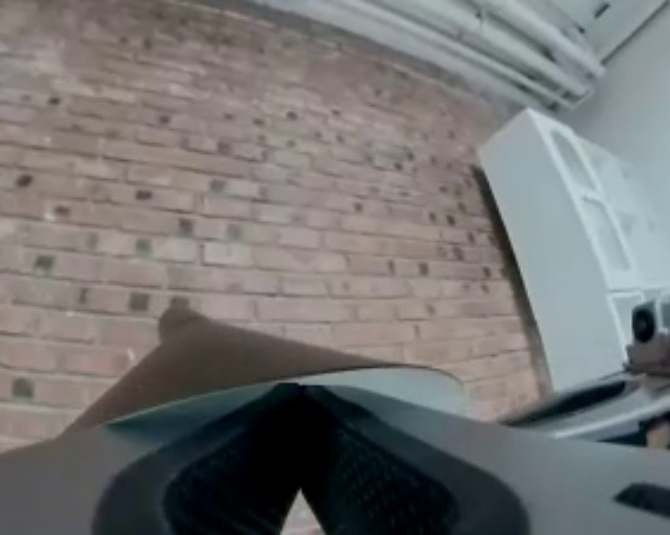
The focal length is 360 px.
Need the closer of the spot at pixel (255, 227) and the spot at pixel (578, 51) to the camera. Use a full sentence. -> Of the spot at pixel (255, 227) and the spot at pixel (578, 51), the lower depth value goes to the spot at pixel (255, 227).
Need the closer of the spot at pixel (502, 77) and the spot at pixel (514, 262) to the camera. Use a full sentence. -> Of the spot at pixel (502, 77) and the spot at pixel (514, 262), the lower depth value goes to the spot at pixel (514, 262).
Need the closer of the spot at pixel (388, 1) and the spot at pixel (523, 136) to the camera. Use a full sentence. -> Of the spot at pixel (388, 1) and the spot at pixel (523, 136), the lower depth value goes to the spot at pixel (523, 136).
